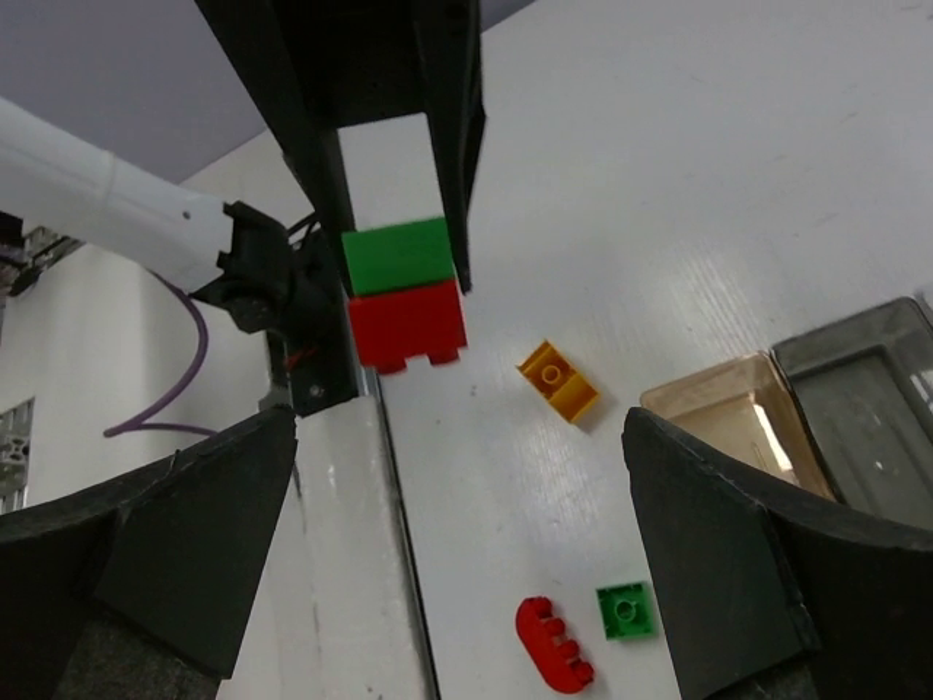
How far off are the gripper fingertips from the grey tray at pixel 860,372? Reply in plain English.
Answer:
About 34.0 centimeters straight-line.
gripper has to go left to reach the red lego at pixel 413,321? Yes or no?
Answer:
Yes.
The red lego at pixel 413,321 — depth? Reply in plain English.
Answer:
The red lego at pixel 413,321 sits about 16.9 centimeters away.
